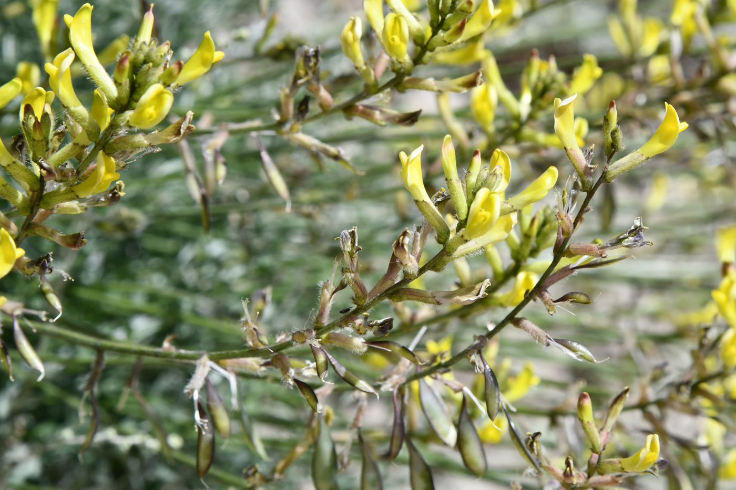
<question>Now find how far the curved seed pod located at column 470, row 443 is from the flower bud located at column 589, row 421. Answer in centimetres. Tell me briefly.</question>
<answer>My estimate is 1.8 cm.</answer>
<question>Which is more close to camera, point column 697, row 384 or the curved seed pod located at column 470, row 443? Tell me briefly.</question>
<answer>the curved seed pod located at column 470, row 443</answer>
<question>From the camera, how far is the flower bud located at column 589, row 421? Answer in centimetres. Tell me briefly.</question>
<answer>Approximately 12.2 cm.</answer>
